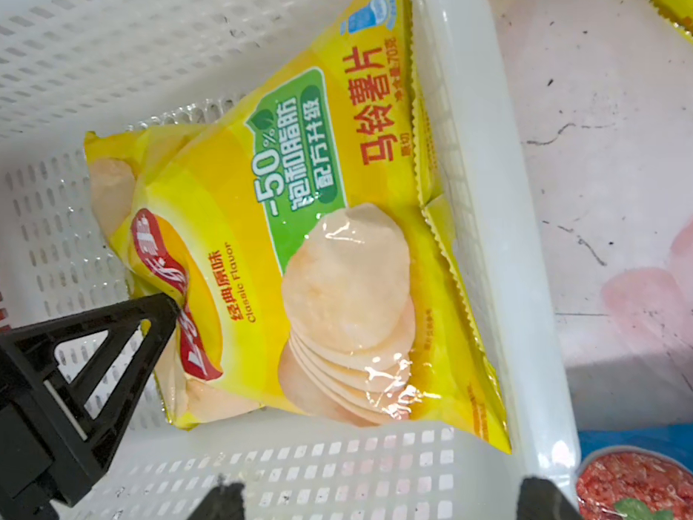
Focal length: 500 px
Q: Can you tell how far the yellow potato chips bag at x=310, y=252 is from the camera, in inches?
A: 7.2 in.
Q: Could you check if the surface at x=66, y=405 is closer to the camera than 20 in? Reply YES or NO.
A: YES.
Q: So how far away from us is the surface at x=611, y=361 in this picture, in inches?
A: 9.8 in.
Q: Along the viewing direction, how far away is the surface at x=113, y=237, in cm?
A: 27.8 cm.
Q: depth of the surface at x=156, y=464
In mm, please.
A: 319 mm.
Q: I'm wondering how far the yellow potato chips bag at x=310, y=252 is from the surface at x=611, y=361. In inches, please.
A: 6.7 in.
